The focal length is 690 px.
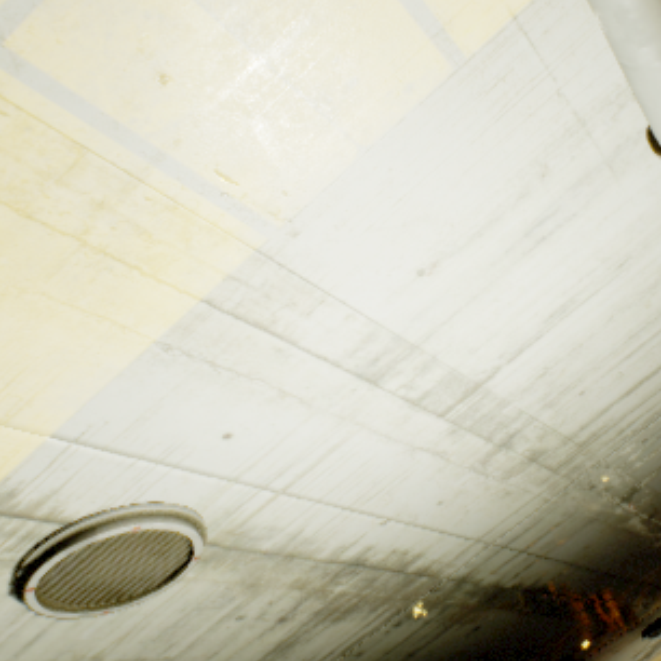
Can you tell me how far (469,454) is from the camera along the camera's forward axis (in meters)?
4.28

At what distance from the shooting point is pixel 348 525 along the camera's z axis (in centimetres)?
437

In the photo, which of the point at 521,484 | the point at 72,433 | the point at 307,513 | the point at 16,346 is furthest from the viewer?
the point at 521,484

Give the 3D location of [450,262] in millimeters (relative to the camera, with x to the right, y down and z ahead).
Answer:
(523, -300, 2902)

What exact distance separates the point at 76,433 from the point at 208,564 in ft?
4.90

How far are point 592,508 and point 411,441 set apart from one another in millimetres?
2786

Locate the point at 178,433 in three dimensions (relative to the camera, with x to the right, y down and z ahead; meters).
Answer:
(-0.62, 0.41, 3.13)

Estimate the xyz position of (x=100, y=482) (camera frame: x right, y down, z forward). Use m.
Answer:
(-0.95, 0.62, 3.20)

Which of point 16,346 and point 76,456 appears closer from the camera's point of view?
point 16,346

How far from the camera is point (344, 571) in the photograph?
4.83 meters

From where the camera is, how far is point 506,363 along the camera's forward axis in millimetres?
3667

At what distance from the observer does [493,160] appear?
8.35ft

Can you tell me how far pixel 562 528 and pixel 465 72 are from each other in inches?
186

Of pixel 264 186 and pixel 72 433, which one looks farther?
pixel 72 433

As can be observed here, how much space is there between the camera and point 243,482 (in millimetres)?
3596

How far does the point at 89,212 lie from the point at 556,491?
13.9 ft

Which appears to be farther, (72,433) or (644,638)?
(644,638)

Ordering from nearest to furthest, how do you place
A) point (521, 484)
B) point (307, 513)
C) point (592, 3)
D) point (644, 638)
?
point (592, 3)
point (307, 513)
point (521, 484)
point (644, 638)

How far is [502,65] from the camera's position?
2.23 meters

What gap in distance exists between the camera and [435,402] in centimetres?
370

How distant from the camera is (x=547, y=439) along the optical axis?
454cm

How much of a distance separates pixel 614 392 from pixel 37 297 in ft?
11.5

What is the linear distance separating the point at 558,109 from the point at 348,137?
2.78 feet
